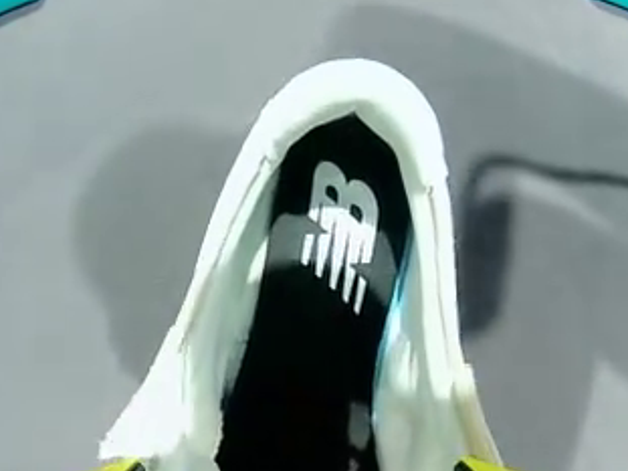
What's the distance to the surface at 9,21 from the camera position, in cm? approx. 22.6 centimeters
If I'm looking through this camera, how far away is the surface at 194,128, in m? approx. 0.221 meters
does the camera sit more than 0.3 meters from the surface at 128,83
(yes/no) no
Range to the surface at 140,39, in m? approx. 0.227 meters
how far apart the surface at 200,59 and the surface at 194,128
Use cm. approx. 4.4 centimeters
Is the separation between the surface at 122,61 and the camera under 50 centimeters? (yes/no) yes
